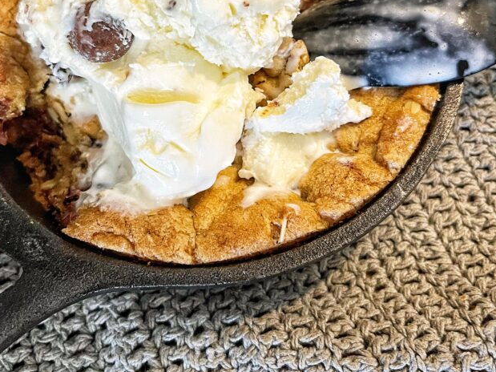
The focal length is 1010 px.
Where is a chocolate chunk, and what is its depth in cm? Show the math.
Pixel: (98, 37)
Endpoints: (73, 25), (127, 50)
Size in pixels = sqrt((127 - 73)^2 + (50 - 25)^2) = 60 px
Physical size ≈ 1.8 cm
Distance from the camera = focal length * physical size / size in pixels = 1010 * 1.8 / 60 = 30.3 cm
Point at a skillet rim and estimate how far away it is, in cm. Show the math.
Pixel: (220, 271)
Endpoints: (6, 246), (457, 94)
Size in pixels = sqrt((457 - 6)^2 + (246 - 94)^2) = 476 px
Physical size ≈ 14.2 cm
Distance from the camera = focal length * physical size / size in pixels = 1010 * 14.2 / 476 = 30.1 cm
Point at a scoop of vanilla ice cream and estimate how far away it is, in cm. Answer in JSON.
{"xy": [133, 87], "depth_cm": 30.9}
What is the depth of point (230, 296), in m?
0.33
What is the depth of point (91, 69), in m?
0.32
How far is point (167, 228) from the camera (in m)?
0.30
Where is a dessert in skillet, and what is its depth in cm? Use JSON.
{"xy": [186, 58], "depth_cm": 31.6}
